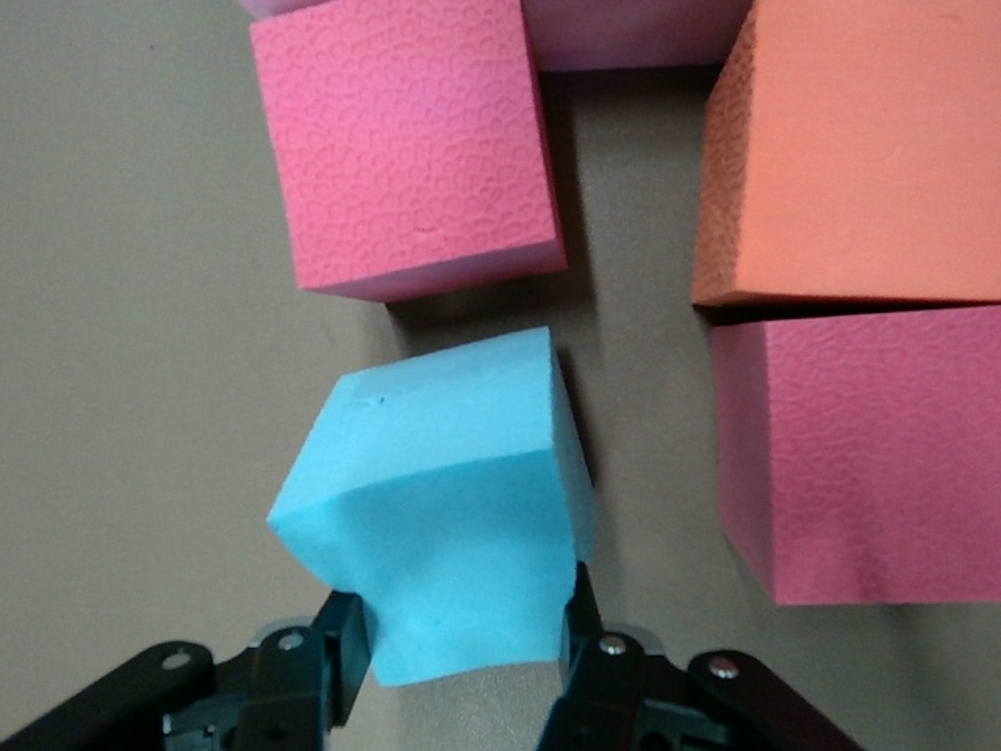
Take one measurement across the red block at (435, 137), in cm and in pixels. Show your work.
Actual size ≈ 5.9 cm
Endpoints: (277, 167), (542, 117)
Apparent size = √((542 − 277)² + (167 − 117)²) = 270 px
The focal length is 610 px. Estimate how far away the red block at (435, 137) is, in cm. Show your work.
Depth = focal length × actual size / apparent size = 610 × 5.9 / 270 = 13.3 cm
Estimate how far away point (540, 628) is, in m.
0.137
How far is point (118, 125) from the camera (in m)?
0.201
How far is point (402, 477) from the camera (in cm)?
11.8
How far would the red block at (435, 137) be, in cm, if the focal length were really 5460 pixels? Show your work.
Depth = focal length × actual size / apparent size = 5460 × 5.9 / 270 = 119.3 cm
